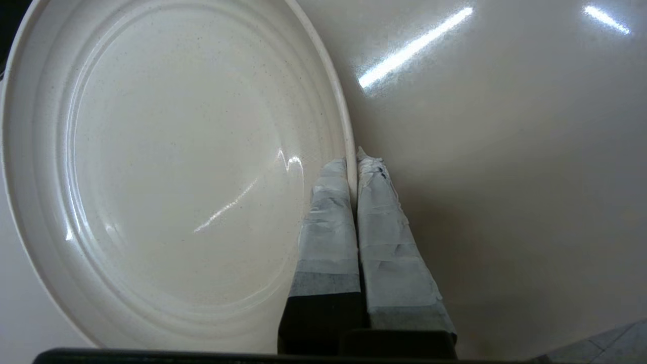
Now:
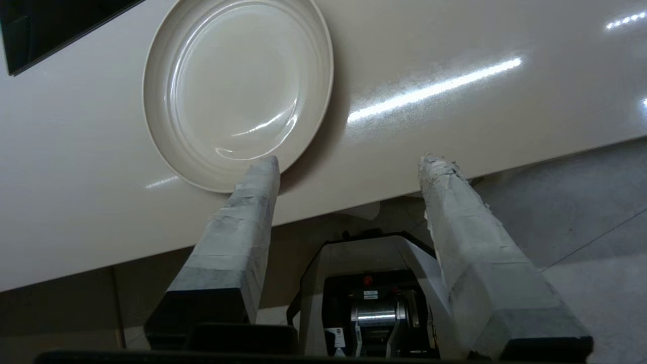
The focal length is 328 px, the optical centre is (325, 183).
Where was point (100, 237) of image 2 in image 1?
out of view
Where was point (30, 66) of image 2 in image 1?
out of view
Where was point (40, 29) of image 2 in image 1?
out of view
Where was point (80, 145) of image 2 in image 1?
out of view
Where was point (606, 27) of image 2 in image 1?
out of view
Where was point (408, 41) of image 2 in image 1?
[417, 117]
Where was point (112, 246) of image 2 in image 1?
out of view
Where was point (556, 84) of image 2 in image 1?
out of view
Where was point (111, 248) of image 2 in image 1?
out of view
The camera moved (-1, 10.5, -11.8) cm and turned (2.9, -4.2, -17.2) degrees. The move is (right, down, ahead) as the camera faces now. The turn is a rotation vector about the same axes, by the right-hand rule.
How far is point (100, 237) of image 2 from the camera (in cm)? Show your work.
Same point in image 1: out of view, so can't triangulate
Depth ≈ 36.7 cm
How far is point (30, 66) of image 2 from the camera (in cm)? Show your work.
Same point in image 1: out of view, so can't triangulate
Depth ≈ 40.9 cm
